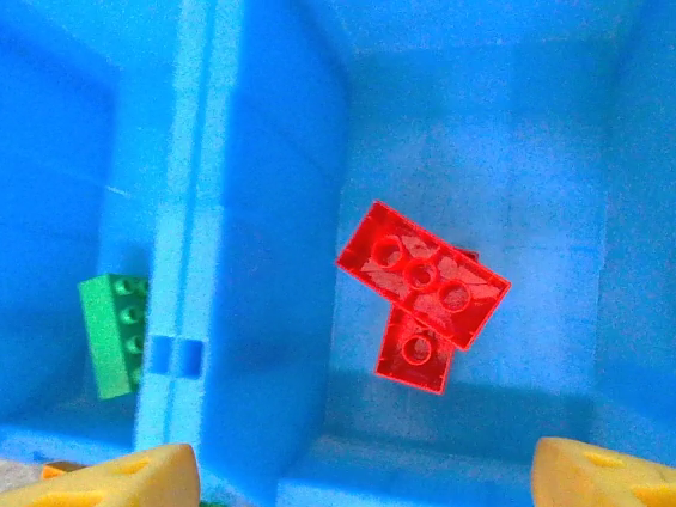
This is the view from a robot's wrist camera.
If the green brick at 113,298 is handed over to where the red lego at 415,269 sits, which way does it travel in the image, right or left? right
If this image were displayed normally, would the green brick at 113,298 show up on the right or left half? left
